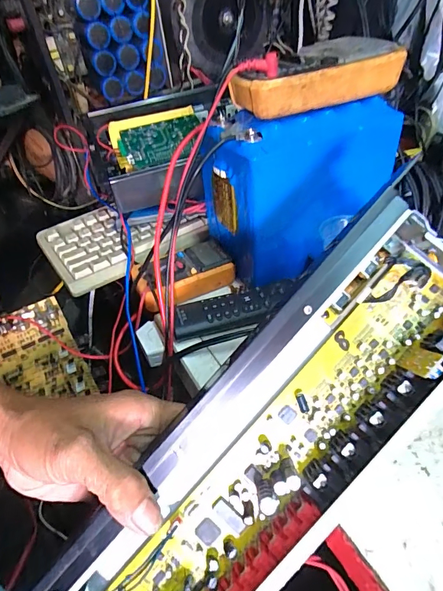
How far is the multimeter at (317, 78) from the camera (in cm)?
39.3
